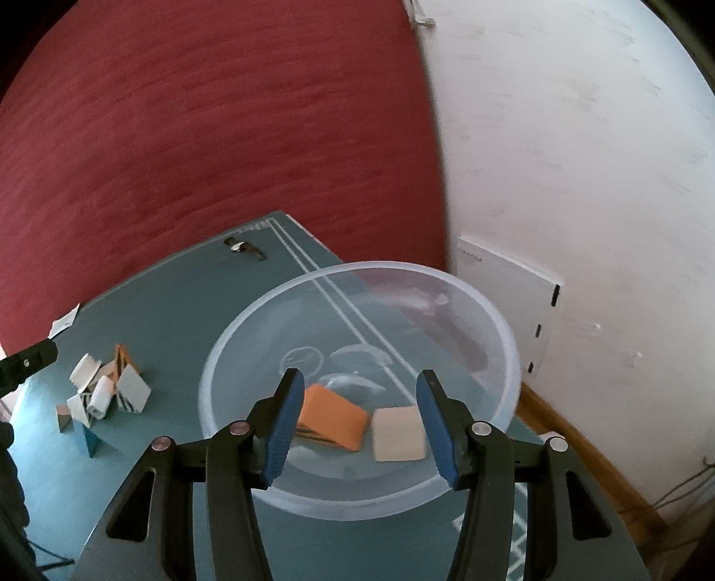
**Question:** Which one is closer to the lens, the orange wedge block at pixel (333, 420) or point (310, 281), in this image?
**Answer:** The orange wedge block at pixel (333, 420)

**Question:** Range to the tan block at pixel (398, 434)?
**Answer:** 14.8 centimetres

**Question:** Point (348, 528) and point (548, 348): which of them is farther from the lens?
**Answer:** Point (548, 348)

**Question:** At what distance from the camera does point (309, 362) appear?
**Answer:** 22.0 centimetres

